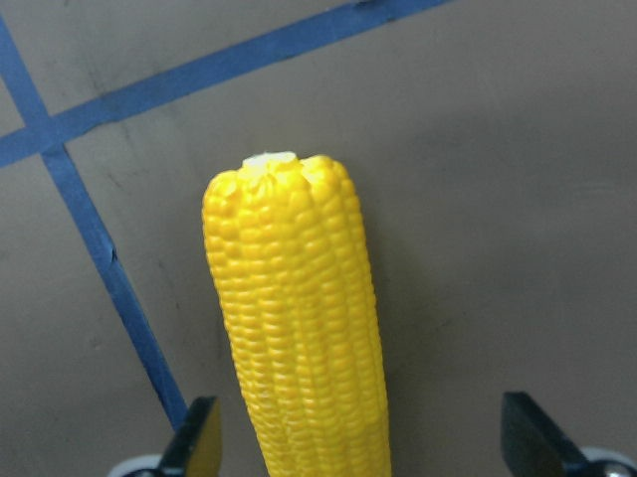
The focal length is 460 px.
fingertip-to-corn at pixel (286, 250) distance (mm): 66
